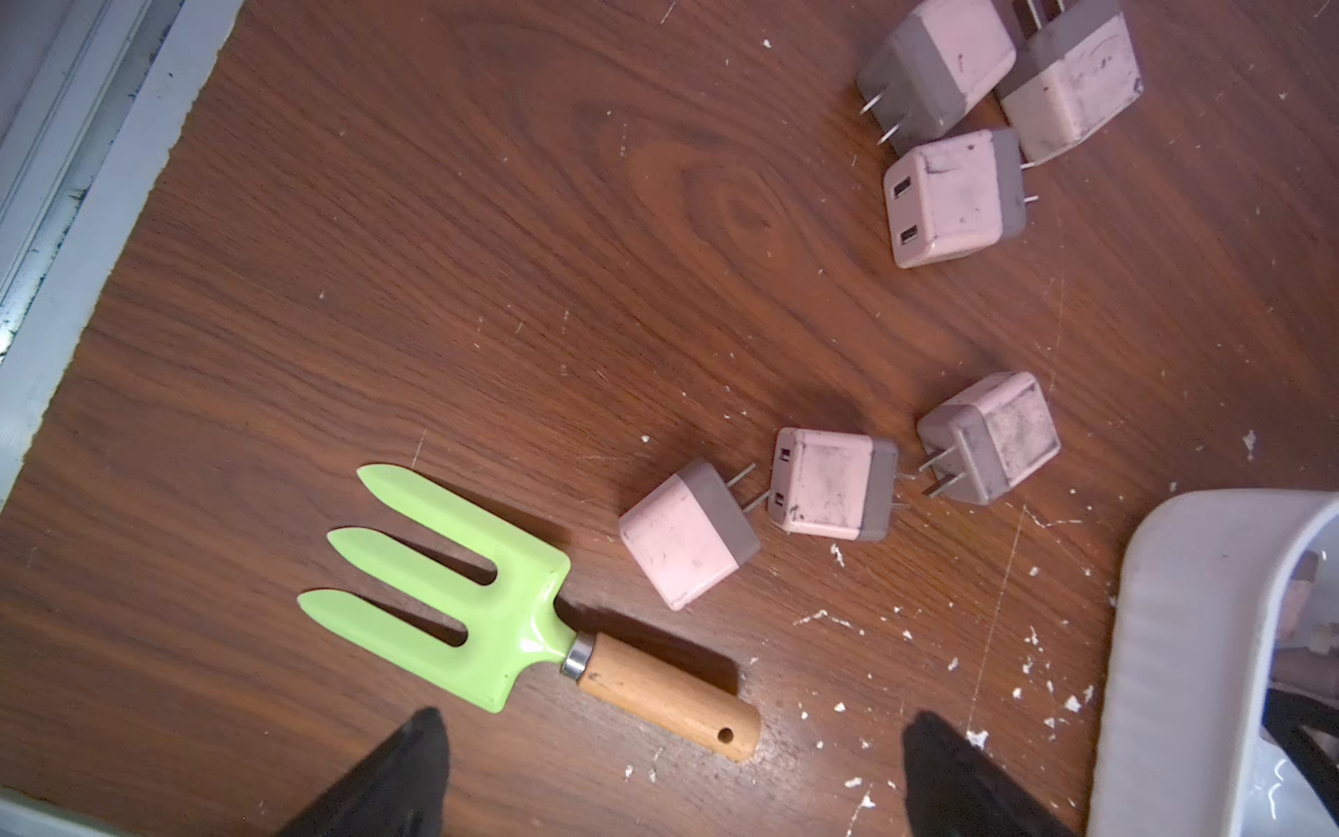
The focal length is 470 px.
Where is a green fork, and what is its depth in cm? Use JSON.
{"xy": [518, 635], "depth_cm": 18.7}
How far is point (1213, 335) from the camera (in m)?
0.255
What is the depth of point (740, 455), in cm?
21.3
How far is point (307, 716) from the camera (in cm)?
18.9
